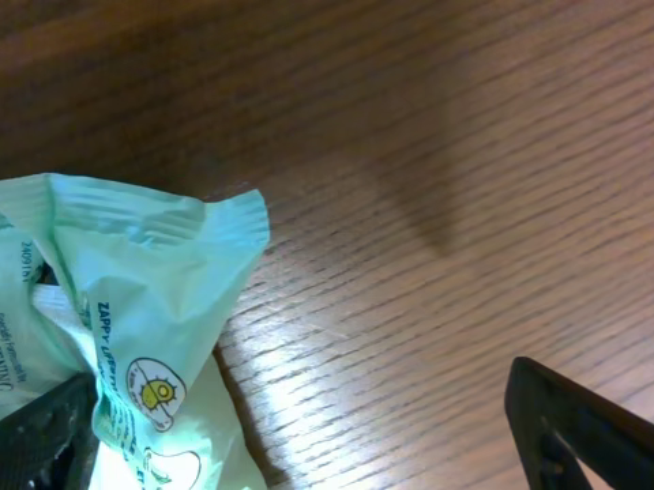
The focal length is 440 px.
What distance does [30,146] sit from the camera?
3.12 inches

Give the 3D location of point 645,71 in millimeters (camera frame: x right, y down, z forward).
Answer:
(76, -41, 111)

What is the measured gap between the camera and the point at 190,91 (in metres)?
0.084

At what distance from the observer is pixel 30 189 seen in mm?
77

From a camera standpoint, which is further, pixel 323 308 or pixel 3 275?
pixel 323 308

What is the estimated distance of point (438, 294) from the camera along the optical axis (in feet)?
0.393

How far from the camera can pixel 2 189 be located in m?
0.075

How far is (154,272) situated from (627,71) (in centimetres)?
11.7

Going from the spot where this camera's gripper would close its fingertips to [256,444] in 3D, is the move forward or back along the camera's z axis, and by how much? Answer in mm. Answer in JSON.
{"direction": "forward", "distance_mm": 28}

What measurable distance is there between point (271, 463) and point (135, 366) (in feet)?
0.215

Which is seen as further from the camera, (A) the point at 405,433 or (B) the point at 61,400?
(A) the point at 405,433

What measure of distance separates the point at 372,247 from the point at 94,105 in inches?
2.66

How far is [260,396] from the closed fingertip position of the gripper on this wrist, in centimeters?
2.5

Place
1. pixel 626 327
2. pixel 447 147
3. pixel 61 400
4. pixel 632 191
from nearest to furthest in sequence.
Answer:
pixel 61 400, pixel 447 147, pixel 632 191, pixel 626 327

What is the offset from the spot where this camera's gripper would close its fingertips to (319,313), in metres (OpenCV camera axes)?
(0.006, -0.017, 0.017)

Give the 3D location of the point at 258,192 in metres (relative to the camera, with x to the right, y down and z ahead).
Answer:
(-0.014, -0.011, 0.088)

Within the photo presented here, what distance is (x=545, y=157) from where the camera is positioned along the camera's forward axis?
0.113m

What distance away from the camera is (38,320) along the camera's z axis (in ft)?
0.268

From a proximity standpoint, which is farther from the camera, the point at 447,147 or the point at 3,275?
the point at 447,147

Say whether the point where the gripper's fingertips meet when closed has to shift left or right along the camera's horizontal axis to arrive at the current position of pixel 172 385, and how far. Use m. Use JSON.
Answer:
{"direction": "left", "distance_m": 0.021}

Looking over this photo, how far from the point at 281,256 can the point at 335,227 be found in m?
0.014

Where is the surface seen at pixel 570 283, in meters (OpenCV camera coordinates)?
(0.069, 0.011, 0.132)

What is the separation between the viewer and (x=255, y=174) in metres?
0.094

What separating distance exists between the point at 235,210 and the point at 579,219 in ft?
0.305

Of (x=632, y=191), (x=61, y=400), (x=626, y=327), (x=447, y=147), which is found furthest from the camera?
(x=626, y=327)

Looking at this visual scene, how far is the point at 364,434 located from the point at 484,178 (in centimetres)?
8.0

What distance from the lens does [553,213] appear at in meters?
0.120
